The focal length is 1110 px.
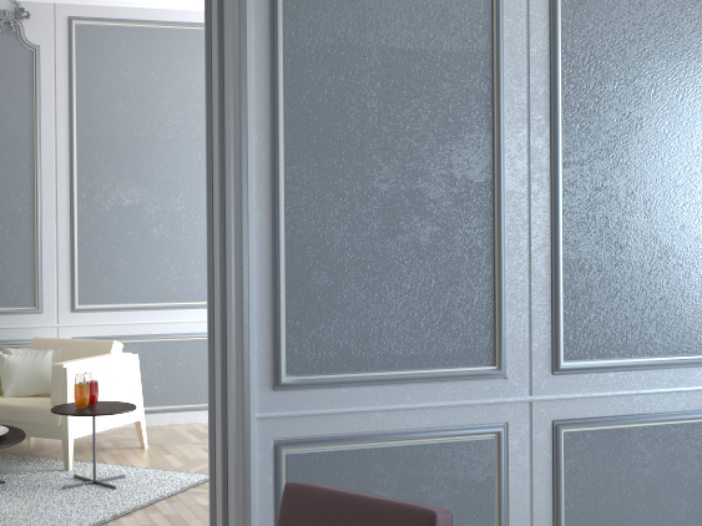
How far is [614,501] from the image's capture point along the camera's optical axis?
395cm

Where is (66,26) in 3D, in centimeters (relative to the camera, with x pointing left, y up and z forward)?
(177, 147, 674)

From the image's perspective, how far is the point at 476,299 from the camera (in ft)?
12.2

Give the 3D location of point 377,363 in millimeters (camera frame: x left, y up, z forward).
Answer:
(-83, -324, 3601)

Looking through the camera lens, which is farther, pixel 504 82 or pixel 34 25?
pixel 34 25

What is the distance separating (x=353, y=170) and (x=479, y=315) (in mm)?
660

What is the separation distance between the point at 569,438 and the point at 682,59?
1402 millimetres

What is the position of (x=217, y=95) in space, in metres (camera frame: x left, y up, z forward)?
(0.43, 0.54, 3.54)

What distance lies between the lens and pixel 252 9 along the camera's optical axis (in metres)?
3.41

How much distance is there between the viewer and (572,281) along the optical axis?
3.87 m

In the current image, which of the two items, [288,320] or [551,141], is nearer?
[288,320]

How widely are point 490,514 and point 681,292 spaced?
1.06 meters

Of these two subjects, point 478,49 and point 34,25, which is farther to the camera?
point 34,25

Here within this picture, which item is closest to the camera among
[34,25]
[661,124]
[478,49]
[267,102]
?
[267,102]

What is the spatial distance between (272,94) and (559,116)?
103 cm

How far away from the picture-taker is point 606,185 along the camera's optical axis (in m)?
3.91

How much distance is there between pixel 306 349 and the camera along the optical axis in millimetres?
3507

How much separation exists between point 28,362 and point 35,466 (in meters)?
0.67

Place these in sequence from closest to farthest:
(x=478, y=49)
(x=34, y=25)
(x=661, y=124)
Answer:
(x=478, y=49) < (x=661, y=124) < (x=34, y=25)

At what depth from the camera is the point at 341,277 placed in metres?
3.55

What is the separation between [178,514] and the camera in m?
4.83

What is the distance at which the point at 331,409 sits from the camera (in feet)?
11.6

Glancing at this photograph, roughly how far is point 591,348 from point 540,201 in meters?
0.55
